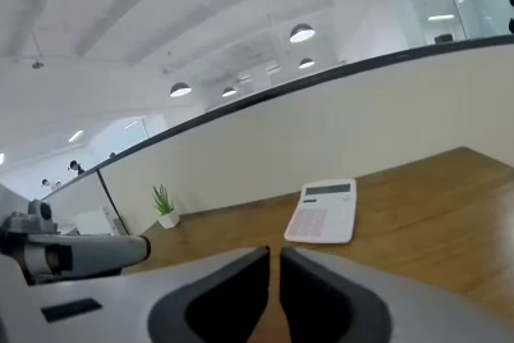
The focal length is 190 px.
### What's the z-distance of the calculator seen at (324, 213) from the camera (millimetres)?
338 mm.

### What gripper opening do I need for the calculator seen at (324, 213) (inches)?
4.6 in.

